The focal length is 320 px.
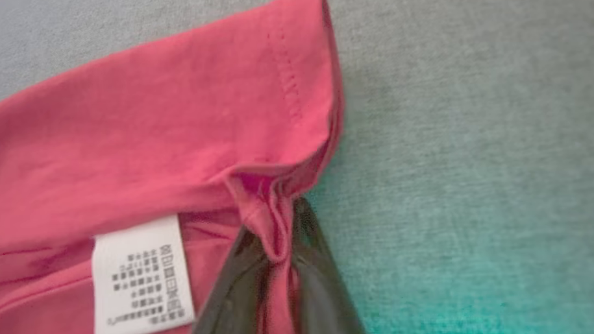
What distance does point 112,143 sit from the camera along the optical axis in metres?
0.11

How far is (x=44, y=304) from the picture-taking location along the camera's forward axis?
0.09 meters

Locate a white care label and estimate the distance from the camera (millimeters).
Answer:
(143, 279), 85 millimeters

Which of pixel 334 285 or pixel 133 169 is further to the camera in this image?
pixel 133 169

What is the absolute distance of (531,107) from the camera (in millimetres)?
98

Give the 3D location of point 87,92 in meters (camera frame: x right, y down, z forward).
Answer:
(-0.075, -0.027, 0.110)

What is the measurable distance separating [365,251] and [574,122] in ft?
0.23

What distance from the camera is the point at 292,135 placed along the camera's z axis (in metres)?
0.10

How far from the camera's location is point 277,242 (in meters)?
0.09

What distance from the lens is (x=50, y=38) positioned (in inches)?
7.21

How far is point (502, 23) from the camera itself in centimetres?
11.4

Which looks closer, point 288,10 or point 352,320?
point 352,320

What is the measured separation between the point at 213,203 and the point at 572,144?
10.2 centimetres

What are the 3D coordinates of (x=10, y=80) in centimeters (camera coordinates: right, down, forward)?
(-16.5, -5.0, 17.1)

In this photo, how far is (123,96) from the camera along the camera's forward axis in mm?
110

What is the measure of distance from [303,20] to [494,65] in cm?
6.3

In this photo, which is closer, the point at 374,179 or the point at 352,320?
the point at 352,320

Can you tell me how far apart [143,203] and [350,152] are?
0.217ft
